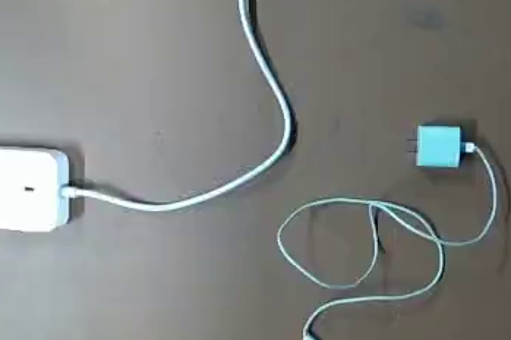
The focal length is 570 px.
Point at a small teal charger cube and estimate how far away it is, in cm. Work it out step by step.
Position in the image: (439, 142)
Edges: (418, 147), (461, 147)
Size in pixels = 461 - 418 = 43 px
Physical size ~ 4.6 cm
Depth = focal length * physical size / size in pixels = 570 * 4.6 / 43 = 61.0 cm
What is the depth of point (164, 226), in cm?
63.5
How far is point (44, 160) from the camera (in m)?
0.601
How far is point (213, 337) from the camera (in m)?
0.649
